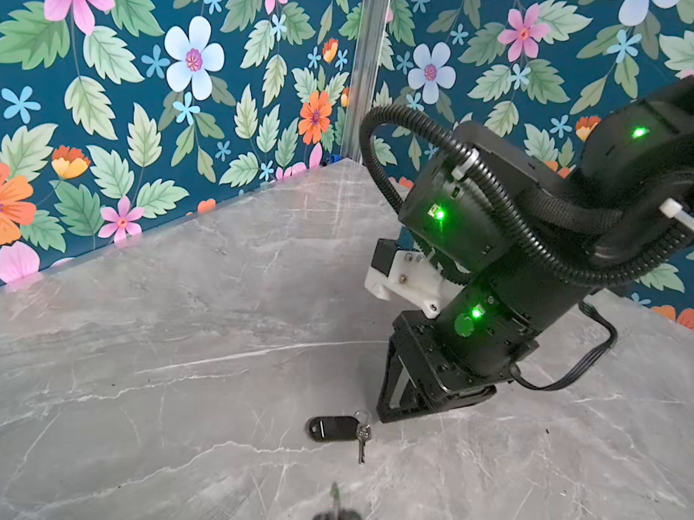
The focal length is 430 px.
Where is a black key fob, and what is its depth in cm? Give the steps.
Location: (333, 427)
Endpoints: (306, 429), (358, 428)
Span in the image = sqrt((358 - 306)^2 + (429 - 428)^2) = 52 px
True span: about 4.6 cm
Distance from the camera = focal length * true span / span in the image = 430 * 4.6 / 52 = 38.0 cm
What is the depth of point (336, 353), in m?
0.457
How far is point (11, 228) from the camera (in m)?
0.464
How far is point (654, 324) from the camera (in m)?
0.587
